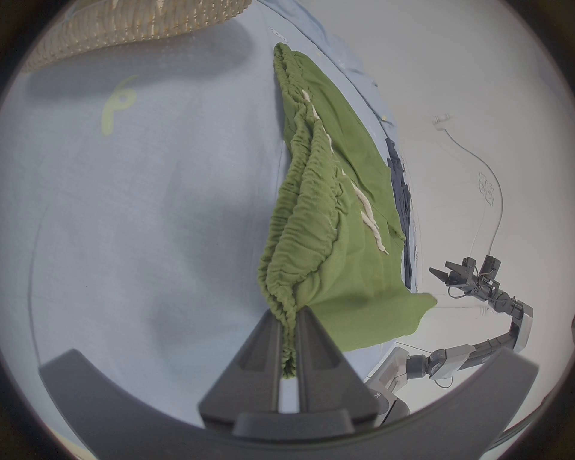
Query: Between the point at (428, 194) and the point at (253, 236), what's closest to the camera?
Result: the point at (253, 236)
Query: Between the point at (265, 137) and the point at (220, 187), what's closest to the camera?
Result: the point at (220, 187)
Query: Between the point at (253, 320) and the point at (179, 215), what's closest to the camera?
Result: the point at (179, 215)
Query: What's the camera depth reading for the point at (258, 207)?
Result: 110 millimeters
